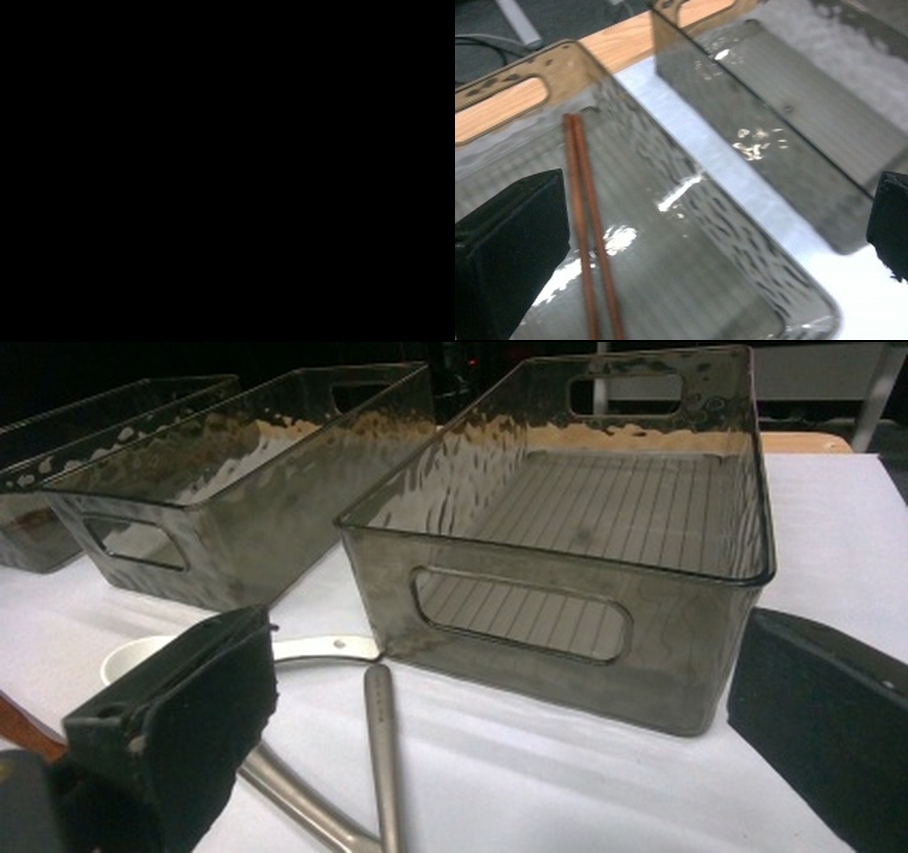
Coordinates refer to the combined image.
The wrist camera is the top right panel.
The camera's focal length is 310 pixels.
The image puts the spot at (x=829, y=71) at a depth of 12.9 inches.
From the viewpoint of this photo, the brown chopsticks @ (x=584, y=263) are 9.0 inches away.
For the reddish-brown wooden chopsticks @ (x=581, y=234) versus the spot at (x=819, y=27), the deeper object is the spot at (x=819, y=27).
